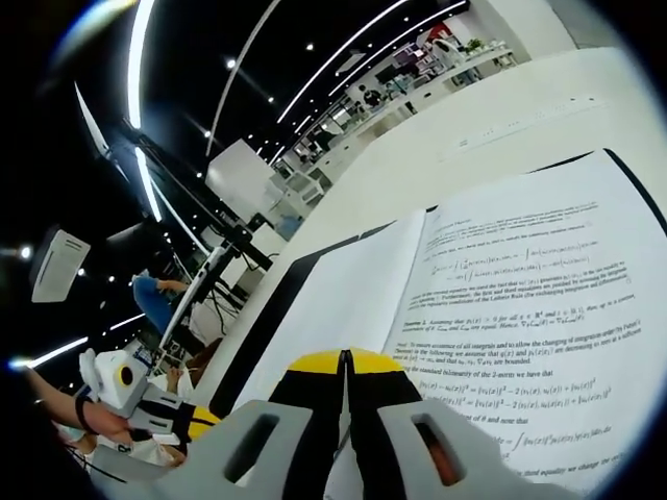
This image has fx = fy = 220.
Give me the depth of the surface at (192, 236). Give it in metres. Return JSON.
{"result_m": 0.371}
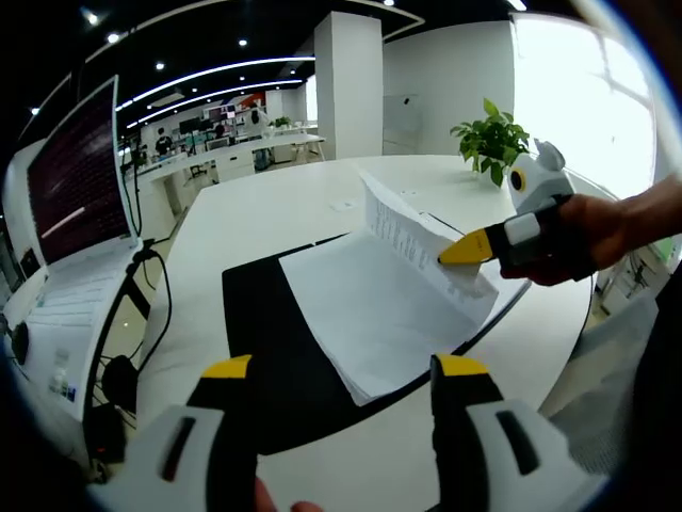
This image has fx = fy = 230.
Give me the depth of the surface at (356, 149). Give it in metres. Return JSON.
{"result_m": 2.836}
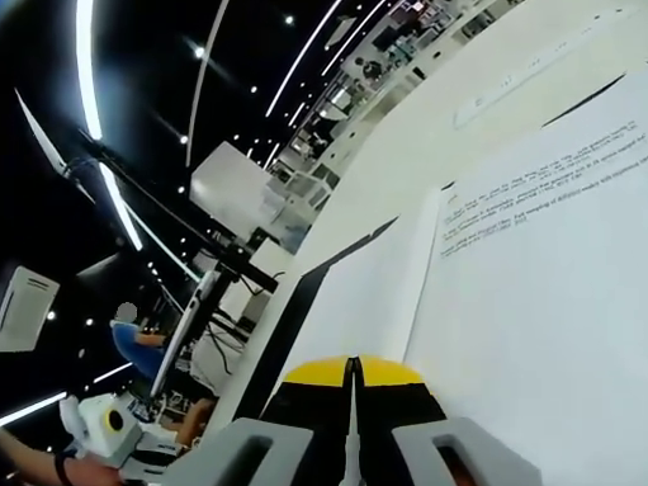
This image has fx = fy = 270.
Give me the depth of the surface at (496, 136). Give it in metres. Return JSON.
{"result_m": 0.186}
